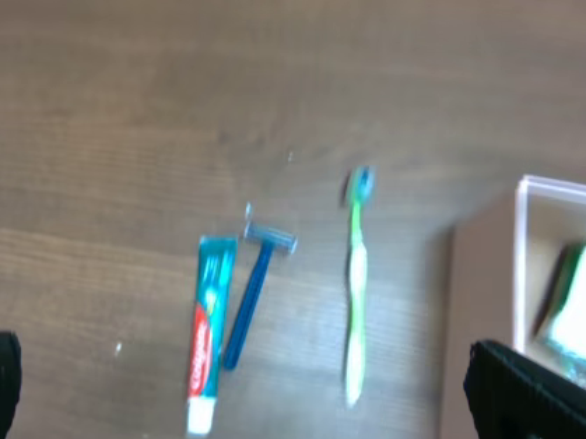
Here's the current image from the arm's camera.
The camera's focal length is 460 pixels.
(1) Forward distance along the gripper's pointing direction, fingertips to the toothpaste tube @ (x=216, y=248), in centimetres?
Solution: 24.8 centimetres
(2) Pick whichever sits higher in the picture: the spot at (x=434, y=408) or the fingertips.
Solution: the fingertips
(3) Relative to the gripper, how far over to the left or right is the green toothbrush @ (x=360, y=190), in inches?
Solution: 3.8 inches right
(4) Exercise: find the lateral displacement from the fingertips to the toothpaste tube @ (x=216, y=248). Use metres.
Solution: 0.027 metres left
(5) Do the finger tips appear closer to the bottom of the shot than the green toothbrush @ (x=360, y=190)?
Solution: yes
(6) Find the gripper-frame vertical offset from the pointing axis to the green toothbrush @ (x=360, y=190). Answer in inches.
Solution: 3.8 inches down
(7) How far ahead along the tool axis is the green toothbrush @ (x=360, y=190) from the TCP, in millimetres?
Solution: 282 millimetres
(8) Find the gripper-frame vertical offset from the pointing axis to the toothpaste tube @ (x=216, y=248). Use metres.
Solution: 0.134 metres down
